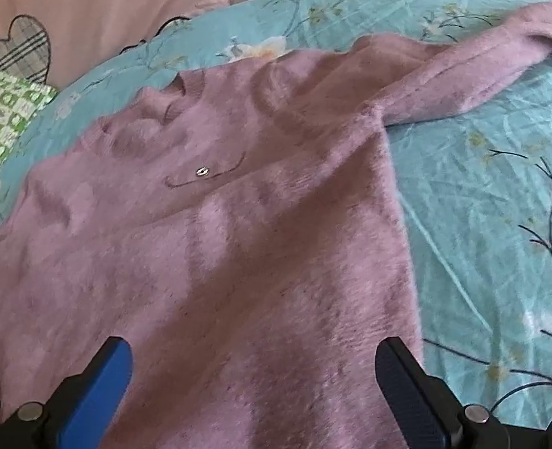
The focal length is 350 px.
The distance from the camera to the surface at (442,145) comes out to 21.2 cm.
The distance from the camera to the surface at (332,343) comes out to 14.0 cm.
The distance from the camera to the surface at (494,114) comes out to 21.2 cm.
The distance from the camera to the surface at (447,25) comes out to 30.5 cm.
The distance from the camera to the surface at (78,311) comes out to 23.2 cm.
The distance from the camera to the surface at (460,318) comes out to 13.6 cm.
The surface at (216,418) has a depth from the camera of 13.8 cm.
